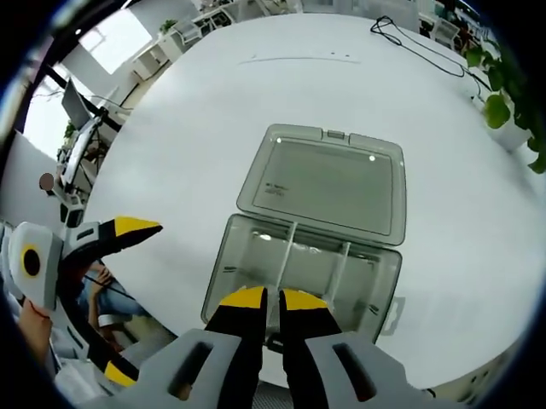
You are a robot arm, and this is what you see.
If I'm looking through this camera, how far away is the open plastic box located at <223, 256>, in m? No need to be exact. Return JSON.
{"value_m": 0.16}
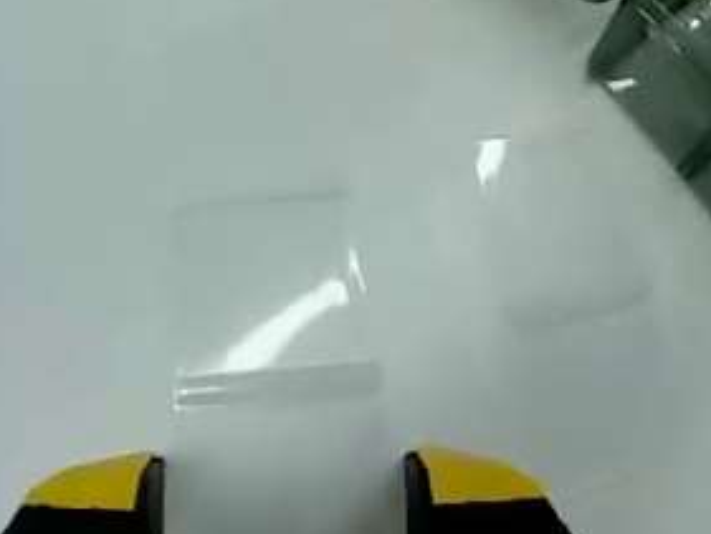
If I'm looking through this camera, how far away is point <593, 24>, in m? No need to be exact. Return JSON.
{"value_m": 0.19}
